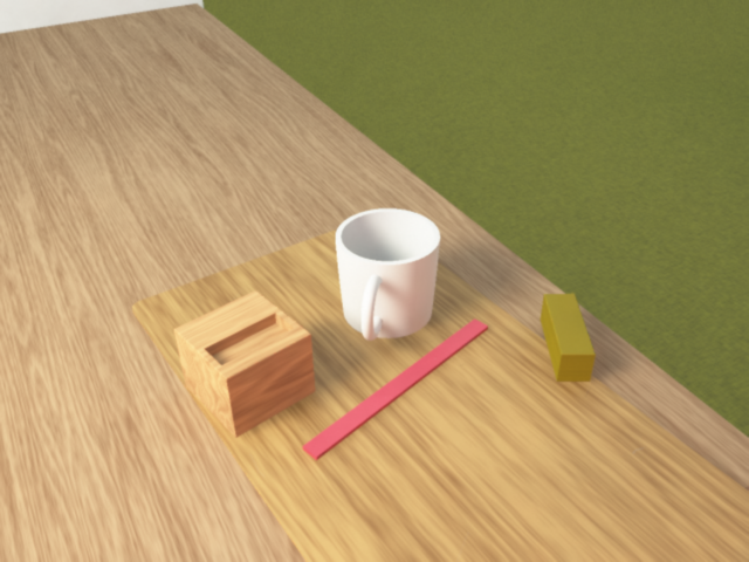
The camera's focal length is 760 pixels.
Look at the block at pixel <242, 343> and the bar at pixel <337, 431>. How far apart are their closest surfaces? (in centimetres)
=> 3.8
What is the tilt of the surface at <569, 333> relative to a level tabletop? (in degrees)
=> 0
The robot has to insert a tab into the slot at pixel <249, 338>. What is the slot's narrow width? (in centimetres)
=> 2.5
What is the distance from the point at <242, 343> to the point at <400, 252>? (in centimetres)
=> 18.8
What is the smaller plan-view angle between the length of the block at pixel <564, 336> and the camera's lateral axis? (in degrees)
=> 90
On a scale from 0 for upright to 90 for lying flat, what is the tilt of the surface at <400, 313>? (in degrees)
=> 3
